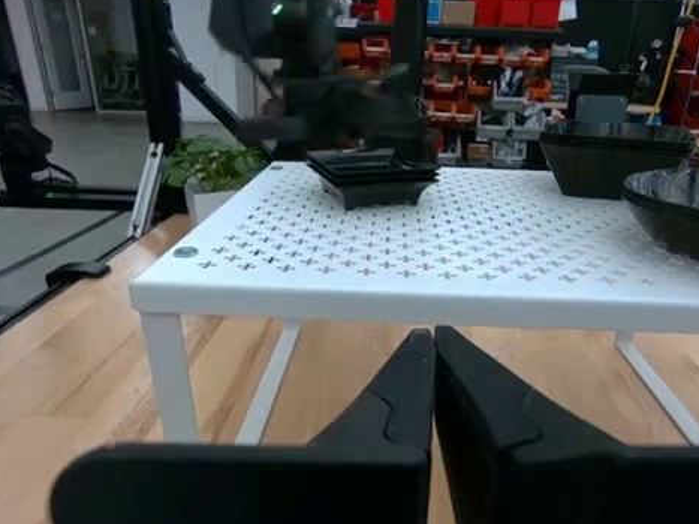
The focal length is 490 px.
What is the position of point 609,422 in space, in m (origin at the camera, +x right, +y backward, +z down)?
(0.189, -0.339, 0.117)

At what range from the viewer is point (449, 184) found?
348 mm

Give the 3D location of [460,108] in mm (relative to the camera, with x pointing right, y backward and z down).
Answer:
(481, -2065, -662)

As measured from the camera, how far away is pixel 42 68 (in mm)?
3758

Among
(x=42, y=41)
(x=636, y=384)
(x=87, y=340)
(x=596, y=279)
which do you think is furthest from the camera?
(x=42, y=41)

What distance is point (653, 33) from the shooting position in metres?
2.639

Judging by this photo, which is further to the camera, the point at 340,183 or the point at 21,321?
the point at 21,321

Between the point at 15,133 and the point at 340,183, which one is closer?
the point at 340,183

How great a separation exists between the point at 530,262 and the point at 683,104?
3.387m

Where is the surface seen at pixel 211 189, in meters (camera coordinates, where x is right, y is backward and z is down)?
(-0.184, -0.665, -0.098)

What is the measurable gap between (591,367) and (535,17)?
199.1cm

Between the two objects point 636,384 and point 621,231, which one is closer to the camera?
point 621,231

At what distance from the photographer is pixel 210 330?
0.450 meters

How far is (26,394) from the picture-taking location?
14.53 inches

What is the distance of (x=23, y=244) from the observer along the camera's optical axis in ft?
7.922

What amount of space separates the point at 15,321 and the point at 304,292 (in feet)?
1.308

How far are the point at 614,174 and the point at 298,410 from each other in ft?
0.902

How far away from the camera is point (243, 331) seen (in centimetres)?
44.8

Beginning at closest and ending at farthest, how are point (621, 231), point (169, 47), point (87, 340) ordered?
point (621, 231)
point (87, 340)
point (169, 47)

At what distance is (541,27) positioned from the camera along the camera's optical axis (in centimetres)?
196.5

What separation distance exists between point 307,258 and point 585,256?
0.132 meters

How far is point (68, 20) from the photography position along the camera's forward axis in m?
3.642

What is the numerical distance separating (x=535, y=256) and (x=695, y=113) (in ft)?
11.164
